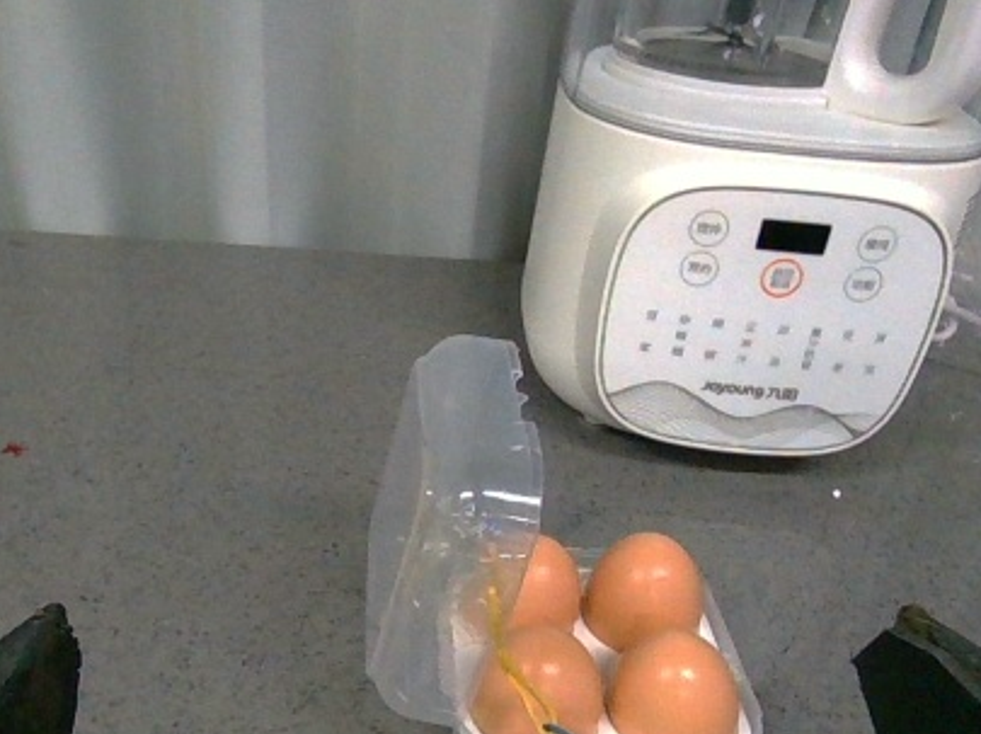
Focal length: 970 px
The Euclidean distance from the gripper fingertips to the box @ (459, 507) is 16cm.
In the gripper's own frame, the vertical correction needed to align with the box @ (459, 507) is 8cm down.
